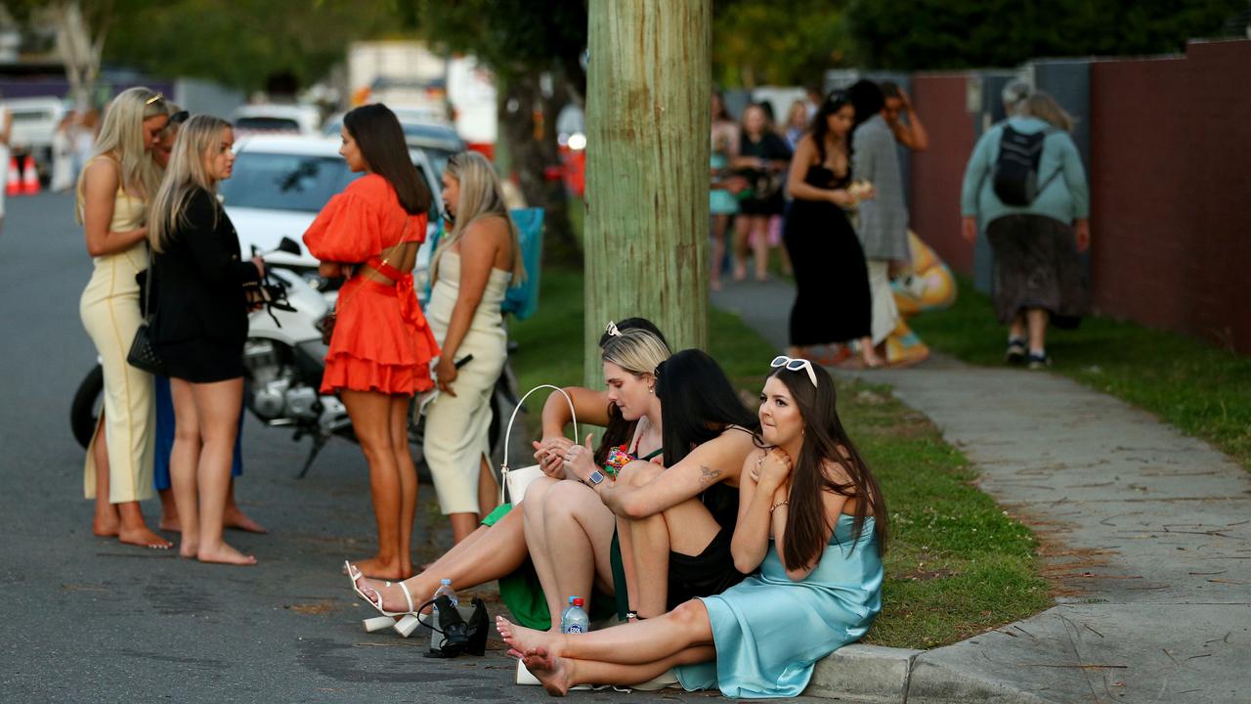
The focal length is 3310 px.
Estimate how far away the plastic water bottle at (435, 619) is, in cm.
1183.3
